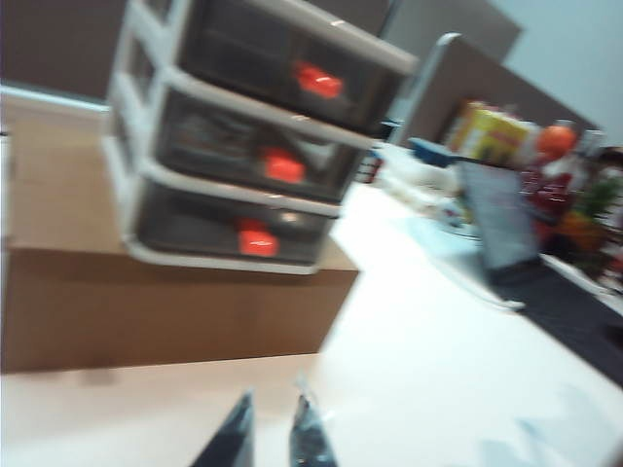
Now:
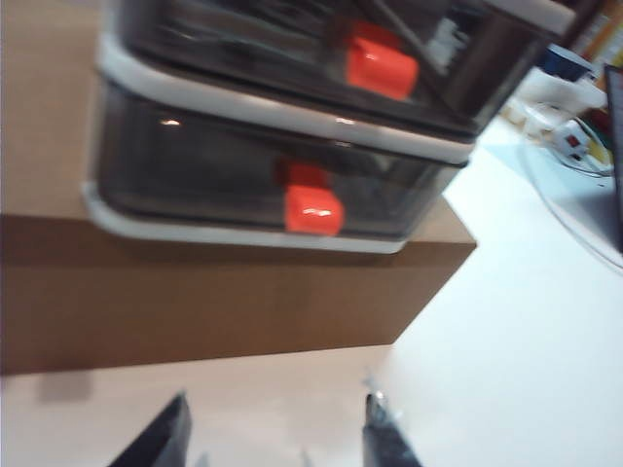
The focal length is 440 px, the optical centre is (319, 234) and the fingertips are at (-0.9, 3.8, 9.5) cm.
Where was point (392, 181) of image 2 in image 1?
[301, 228]
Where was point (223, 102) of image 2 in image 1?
[205, 187]
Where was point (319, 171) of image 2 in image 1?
[257, 223]
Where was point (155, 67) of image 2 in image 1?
[171, 170]
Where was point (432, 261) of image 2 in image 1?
[333, 282]
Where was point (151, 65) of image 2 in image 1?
[169, 169]
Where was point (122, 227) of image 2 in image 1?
[149, 257]
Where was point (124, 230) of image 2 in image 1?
[150, 259]
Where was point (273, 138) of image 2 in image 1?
[233, 203]
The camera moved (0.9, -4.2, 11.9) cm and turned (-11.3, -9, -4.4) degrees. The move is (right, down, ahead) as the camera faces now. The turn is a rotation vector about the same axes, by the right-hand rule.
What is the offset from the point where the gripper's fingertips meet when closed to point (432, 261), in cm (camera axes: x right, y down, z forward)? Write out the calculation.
Match in image 1: (333, 282)
Lens distortion: small
Without the rotation = (333, 282) rotated by (11.3, 9, 4.4) degrees = (403, 199)
Parallax in y = 199 − 261 = -62 px
Pixels from centre = 199 − 234 = -35 px
Depth = (focal length × move down − pixels from centre × move ahead) / parallax = (440 × (-4.2) − (-35) × 11.9) / (-62) = (-1848 − (-416.5)) / (-62) = -1431.5 / (-62) = 23.1 cm
Right of the camera = (x − centre x) × depth / focal length = (432 − 319) × 23.1 / 440 = 5.9 cm
Down from the camera = (y − centre y) × depth / focal length = (261 − 234) × 23.1 / 440 = 1.4 cm
From the fingertips = (right, down, depth) − fingertips = (5.9, 1.4, 23.1) − (-0.9, 3.8, 9.5) = (6.8, -2.4, 13.6) cm
Between the fingers? no
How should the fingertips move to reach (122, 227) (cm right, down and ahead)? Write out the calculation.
Match in image 1: (149, 257)
Lens distortion: small
Without the rotation = (149, 257) rotated by (11.3, 9, 4.4) degrees = (225, 160)
Parallax in x = 225 − 122 = 103 px
Pixels from centre = 225 − 319 = -94 px
Depth = (focal length × move right − pixels from centre × move ahead) / parallax = (440 × 0.9 − (-94) × 11.9) / 103 = (396 − (-1118.6)) / 103 = 1514.6 / 103 = 14.7 cm
Right of the camera = (x − centre x) × depth / focal length = (122 − 319) × 14.7 / 440 = -6.6 cm
Down from the camera = (y − centre y) × depth / focal length = (227 − 234) × 14.7 / 440 = -0.2 cm
From the fingertips = (right, down, depth) − fingertips = (-6.6, -0.2, 14.7) − (-0.9, 3.8, 9.5) = (-5.7, -4.0, 5.2) cm
Between the fingers? no
